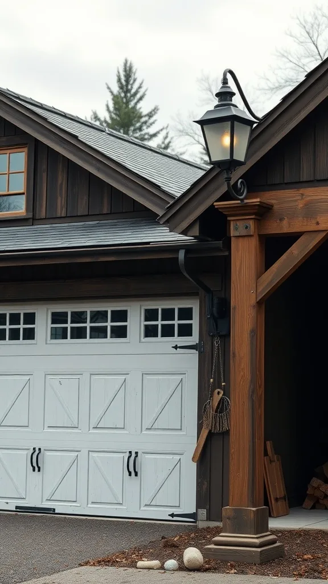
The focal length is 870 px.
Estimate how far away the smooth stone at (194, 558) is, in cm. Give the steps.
Opposite edges: (192, 547), (192, 570)
True size ≈ 18.6 cm
Apparent size = 570 - 547 = 23 px
Depth = focal length * true size / apparent size = 870 * 18.6 / 23 = 703.6 cm
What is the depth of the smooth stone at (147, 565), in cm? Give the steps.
Opposite edges: (136, 565), (161, 565)
True size ≈ 20.2 cm
Apparent size = 161 - 136 = 25 px
Depth = focal length * true size / apparent size = 870 * 20.2 / 25 = 703.0 cm
